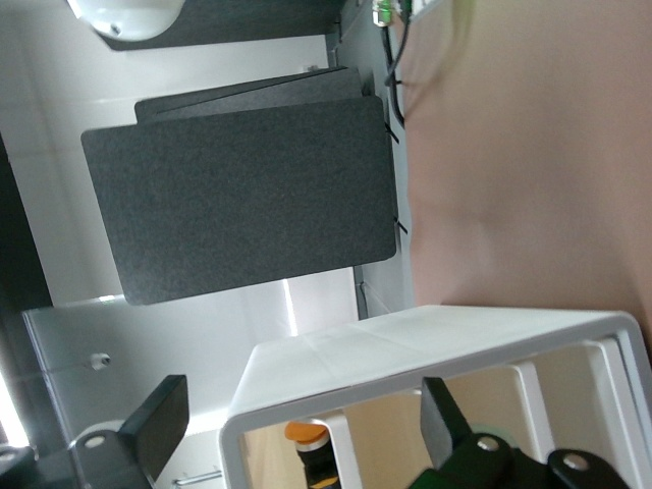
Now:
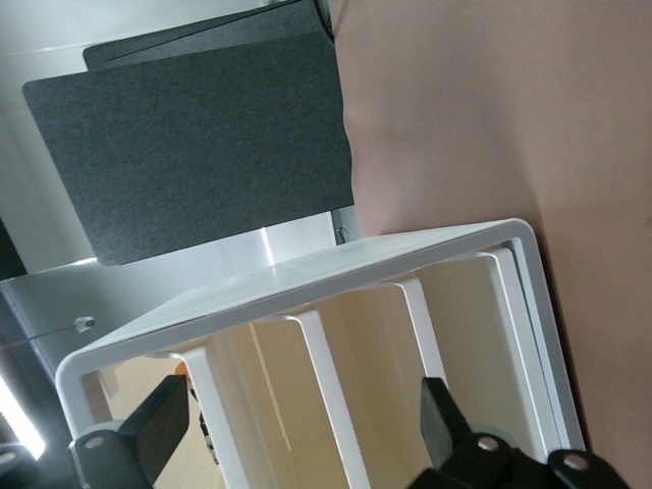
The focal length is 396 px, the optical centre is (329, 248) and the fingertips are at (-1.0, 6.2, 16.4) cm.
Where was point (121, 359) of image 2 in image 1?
[275, 422]
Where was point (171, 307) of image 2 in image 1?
[275, 368]
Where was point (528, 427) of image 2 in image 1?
out of view
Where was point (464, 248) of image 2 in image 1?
[575, 336]
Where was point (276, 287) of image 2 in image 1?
[404, 362]
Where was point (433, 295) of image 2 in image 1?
[543, 379]
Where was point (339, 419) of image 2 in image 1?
out of view
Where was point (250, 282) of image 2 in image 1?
[342, 347]
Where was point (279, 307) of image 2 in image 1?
[415, 382]
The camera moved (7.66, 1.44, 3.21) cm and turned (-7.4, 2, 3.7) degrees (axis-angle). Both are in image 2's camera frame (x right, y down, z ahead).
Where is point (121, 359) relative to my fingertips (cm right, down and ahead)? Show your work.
Same point in image 1: (275, 422)
Lens distortion: small
Without the rotation = (275, 422) rotated by (7.4, -2, -3.7) degrees = (273, 368)
Shift in x = 273 − 121 = 152 px
Pixels from centre = 273 − 329 = -56 px
Depth = (focal length × move right − pixels from centre × move ahead) / shift = (396 × 7.66 − (-56) × 3.21) / 152 = (3033.36 − (-179.76)) / 152 = 3213.12 / 152 = 21.1 cm
Right of the camera = (x − centre x) × depth / focal length = (121 − 329) × 21.1 / 396 = -11.1 cm
Down from the camera = (y − centre y) × depth / focal length = (359 − 248) × 21.1 / 396 = 5.9 cm
Offset = (right, down, depth) − fingertips = (-11.1, 5.9, 21.1) − (-1.0, 6.2, 16.4) = (-10.1, -0.3, 4.7) cm
Is that point where the fingertips would close? no
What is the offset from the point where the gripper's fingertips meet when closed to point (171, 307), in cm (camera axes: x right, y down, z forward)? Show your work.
Same point in image 1: (275, 368)
Lens distortion: small
Without the rotation = (275, 368) rotated by (7.4, -2, -3.7) degrees = (269, 318)
Shift in x = 269 − 171 = 98 px
Pixels from centre = 269 − 329 = -60 px
Depth = (focal length × move right − pixels from centre × move ahead) / shift = (396 × 7.66 − (-60) × 3.21) / 98 = (3033.36 − (-192.6)) / 98 = 3225.96 / 98 = 32.9 cm
Right of the camera = (x − centre x) × depth / focal length = (171 − 329) × 32.9 / 396 = -13.1 cm
Down from the camera = (y − centre y) × depth / focal length = (307 − 248) × 32.9 / 396 = 4.9 cm
Offset = (right, down, depth) − fingertips = (-13.1, 4.9, 32.9) − (-1.0, 6.2, 16.4) = (-12.1, -1.3, 16.5) cm
Is that point where the fingertips would close? no
